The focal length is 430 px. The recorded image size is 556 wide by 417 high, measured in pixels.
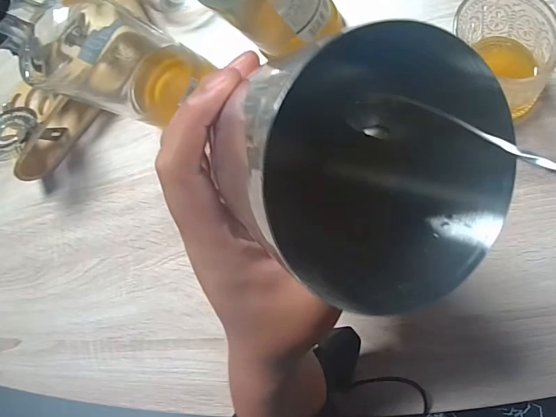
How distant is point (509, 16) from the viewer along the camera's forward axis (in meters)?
0.274

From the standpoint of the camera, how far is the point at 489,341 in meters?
0.315

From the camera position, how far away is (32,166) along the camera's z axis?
0.527 meters

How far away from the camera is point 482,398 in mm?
312

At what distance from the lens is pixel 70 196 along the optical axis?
0.530 meters

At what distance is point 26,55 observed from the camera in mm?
282

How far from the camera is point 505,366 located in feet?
1.007

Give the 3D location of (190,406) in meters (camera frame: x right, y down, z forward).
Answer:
(-0.104, 0.220, 0.436)

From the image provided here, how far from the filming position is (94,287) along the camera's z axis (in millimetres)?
495

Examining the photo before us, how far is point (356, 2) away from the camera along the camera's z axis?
388 millimetres
